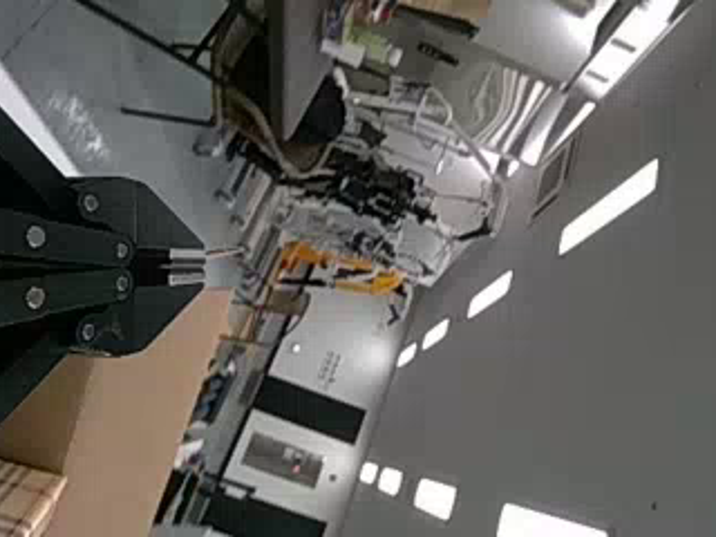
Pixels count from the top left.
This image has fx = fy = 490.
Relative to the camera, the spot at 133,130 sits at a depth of 2.27 m.
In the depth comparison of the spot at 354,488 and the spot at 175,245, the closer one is the spot at 175,245.
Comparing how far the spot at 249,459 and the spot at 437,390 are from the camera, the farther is the spot at 249,459.
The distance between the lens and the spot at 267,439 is 8.27 m.
